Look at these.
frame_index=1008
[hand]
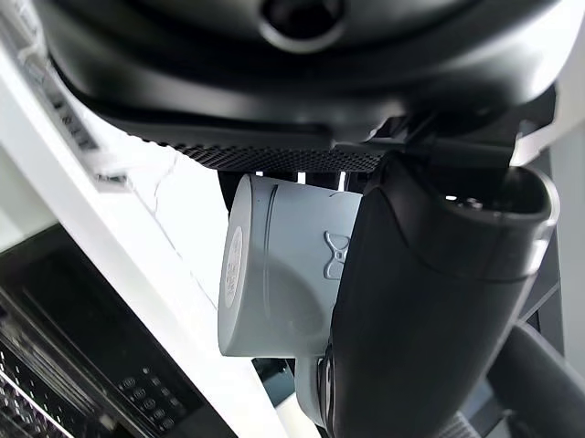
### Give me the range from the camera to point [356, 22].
About 4.0 cm.

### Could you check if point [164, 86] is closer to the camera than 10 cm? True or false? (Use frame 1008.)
True.

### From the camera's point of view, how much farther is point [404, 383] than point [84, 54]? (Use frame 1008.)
About 2.3 cm.

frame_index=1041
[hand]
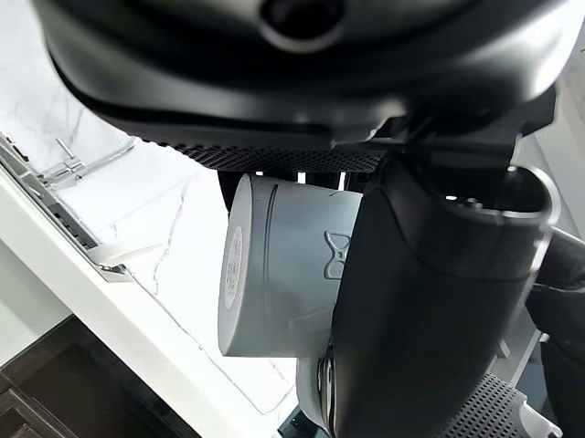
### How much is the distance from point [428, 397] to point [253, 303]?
About 5.0 cm.

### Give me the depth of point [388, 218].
About 5.9 cm.

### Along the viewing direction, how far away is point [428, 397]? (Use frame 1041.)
About 6.3 cm.

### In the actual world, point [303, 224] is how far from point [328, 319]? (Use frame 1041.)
About 3.1 cm.

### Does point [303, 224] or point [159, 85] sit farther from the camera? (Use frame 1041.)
Point [303, 224].

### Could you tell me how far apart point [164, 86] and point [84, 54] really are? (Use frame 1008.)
About 1.2 cm.

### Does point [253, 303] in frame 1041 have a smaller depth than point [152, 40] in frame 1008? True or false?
False.

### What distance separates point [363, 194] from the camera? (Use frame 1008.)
About 7.2 cm.

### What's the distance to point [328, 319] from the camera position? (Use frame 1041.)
About 8.6 cm.

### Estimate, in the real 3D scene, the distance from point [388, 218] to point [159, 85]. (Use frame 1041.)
About 4.9 cm.

